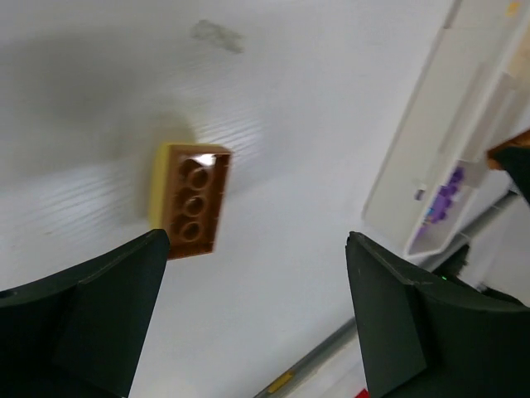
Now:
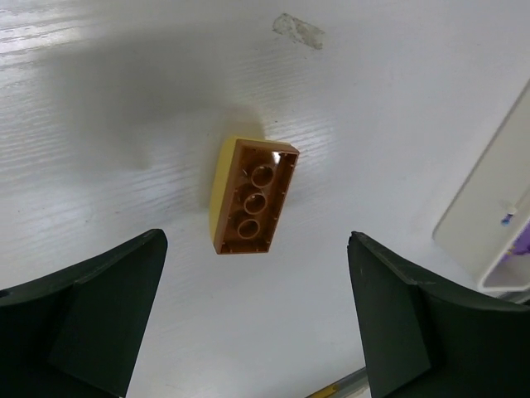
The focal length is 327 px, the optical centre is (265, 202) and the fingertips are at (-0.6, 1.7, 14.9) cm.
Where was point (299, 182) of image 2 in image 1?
[234, 180]
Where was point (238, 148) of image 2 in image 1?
[172, 153]
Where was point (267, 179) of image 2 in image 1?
[204, 181]
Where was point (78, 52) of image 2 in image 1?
out of view
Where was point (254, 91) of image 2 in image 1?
[182, 96]
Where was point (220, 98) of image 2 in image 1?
[148, 105]
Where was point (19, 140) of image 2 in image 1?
out of view
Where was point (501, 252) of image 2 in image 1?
[418, 223]
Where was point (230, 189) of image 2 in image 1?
[168, 194]
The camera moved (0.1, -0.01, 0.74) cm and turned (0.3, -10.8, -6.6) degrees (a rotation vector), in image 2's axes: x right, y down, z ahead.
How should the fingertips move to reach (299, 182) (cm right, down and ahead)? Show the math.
In image 1: (234, 180)
Lens distortion: small
Corrected for the turn = (234, 180) rotated by (-0.3, 10.8, 6.6) degrees = (298, 182)
Disparity in x = 298 - 299 = -1 px, too small to triangulate
Estimated depth ~ 21.7 cm
Right of the camera = (x - centre x) * depth / focal length = (299 - 265) * 21.7 / 327 = 2.3 cm
Down from the camera = (y - centre y) * depth / focal length = (182 - 202) * 21.7 / 327 = -1.3 cm
Offset = (right, down, depth) - fingertips = (2.3, -1.3, 21.7) - (-0.6, 1.7, 14.9) = (2.9, -3.0, 6.8) cm
Between the fingers? no
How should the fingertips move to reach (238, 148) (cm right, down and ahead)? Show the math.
In image 1: (172, 153)
Lens distortion: small
Corrected for the turn = (172, 153) rotated by (-0.3, 10.8, 6.6) degrees = (242, 150)
Disparity in x = 242 - 238 = 4 px, too small to triangulate
Estimated depth ~ 15.4 cm
Right of the camera = (x - centre x) * depth / focal length = (238 - 265) * 15.4 / 327 = -1.3 cm
Down from the camera = (y - centre y) * depth / focal length = (148 - 202) * 15.4 / 327 = -2.5 cm
Offset = (right, down, depth) - fingertips = (-1.3, -2.5, 15.4) - (-0.6, 1.7, 14.9) = (-0.7, -4.2, 0.5) cm
Between the fingers? no
